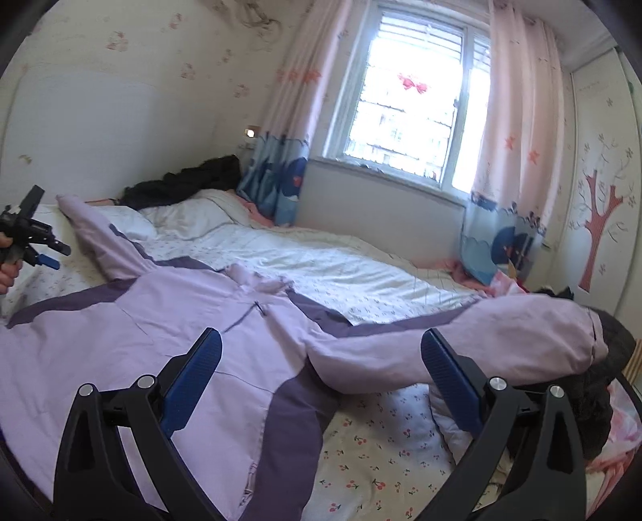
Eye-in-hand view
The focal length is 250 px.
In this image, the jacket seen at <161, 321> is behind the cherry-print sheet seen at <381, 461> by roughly 14.1 centimetres.
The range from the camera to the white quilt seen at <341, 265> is 94.0 centimetres.
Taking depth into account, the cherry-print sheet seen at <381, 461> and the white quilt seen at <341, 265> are 74.2 centimetres apart.
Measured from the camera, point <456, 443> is 24.8 centimetres away.
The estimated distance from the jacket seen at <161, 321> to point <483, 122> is 163.3 centimetres.
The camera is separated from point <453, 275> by 113.3 centimetres.
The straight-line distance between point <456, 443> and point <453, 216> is 115.3 centimetres.
